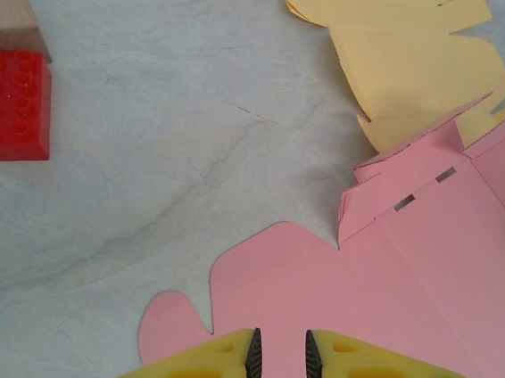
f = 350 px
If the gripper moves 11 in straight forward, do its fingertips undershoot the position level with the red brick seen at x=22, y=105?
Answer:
no
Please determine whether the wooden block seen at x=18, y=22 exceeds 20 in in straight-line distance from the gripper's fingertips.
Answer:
no
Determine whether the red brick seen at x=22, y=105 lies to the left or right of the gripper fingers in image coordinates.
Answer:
left
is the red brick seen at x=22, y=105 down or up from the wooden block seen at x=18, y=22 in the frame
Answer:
down
